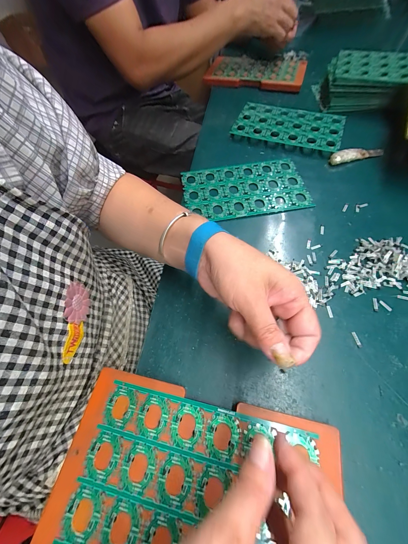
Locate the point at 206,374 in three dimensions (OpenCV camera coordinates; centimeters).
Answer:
(0.3, 11.4, 24.5)

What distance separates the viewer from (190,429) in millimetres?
208

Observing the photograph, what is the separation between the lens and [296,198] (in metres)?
0.366

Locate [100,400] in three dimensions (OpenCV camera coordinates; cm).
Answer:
(-10.4, 13.0, 22.3)

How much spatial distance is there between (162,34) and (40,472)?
3.219ft

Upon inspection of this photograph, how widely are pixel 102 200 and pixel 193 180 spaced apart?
7.04 inches

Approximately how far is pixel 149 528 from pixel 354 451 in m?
0.190

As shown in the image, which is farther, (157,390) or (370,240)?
(370,240)

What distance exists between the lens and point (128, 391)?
226 mm

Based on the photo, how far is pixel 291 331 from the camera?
0.606ft

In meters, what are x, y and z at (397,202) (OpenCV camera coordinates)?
(0.308, -0.111, 0.352)

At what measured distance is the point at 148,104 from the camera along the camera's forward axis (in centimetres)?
69.8

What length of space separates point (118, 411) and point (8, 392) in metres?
0.101

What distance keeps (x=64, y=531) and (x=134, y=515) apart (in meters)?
0.057

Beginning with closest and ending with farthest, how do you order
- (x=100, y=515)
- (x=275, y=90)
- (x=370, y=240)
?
(x=100, y=515) → (x=370, y=240) → (x=275, y=90)

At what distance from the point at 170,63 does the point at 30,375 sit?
2.842 feet

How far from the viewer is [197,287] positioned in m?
0.295

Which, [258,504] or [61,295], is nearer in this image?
[258,504]

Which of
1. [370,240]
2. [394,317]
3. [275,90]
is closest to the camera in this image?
[394,317]

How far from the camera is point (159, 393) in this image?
223 millimetres

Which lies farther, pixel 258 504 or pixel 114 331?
pixel 114 331

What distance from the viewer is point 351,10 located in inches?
40.72

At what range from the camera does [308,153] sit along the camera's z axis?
0.427m
